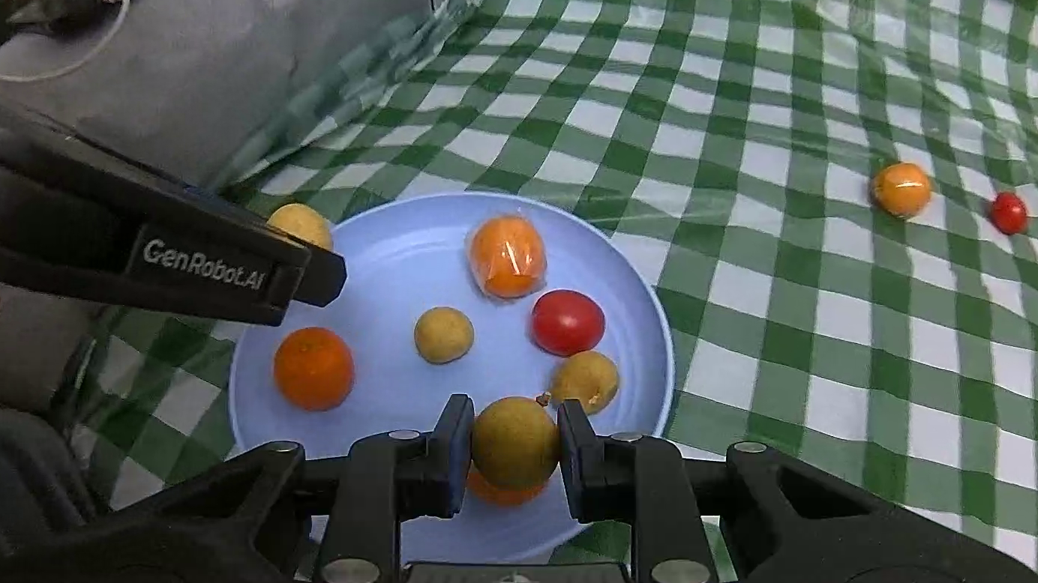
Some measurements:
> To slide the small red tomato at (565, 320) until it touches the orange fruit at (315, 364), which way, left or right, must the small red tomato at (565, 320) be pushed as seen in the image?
left
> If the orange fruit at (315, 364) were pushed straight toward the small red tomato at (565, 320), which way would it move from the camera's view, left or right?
right
